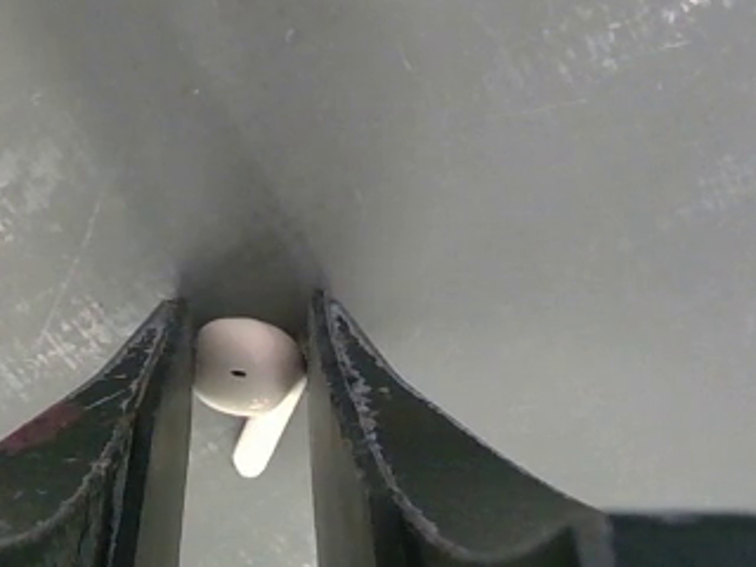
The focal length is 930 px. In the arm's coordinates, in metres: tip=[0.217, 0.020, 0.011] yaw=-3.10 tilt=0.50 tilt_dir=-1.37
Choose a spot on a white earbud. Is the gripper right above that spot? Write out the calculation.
White earbud: pixel (251, 372)
Going straight down, the gripper lands at: (250, 317)
Gap right in the picture ≈ 0.001 m
Gap up in the picture ≈ -0.008 m
Picture right, in the arm's axes = (cos(yaw), sin(yaw)) = (cos(-3.10), sin(-3.10)) = (-0.999, -0.042)
Picture up, in the arm's axes = (-sin(yaw), cos(yaw)) = (0.042, -0.999)
Move = gap right × picture right + gap up × picture up = 0.001 × (-0.999, -0.042) + (-0.008) × (0.042, -0.999) = (-0.001, 0.008) m
Goal = tip + move = (0.217, 0.020) + (-0.001, 0.008) = (0.216, 0.028) m
Distance to move = √((-0.001)² + 0.008²) = 0.008 m
Lined up (within 0.02 m)? 0.008 < 0.02, so yes
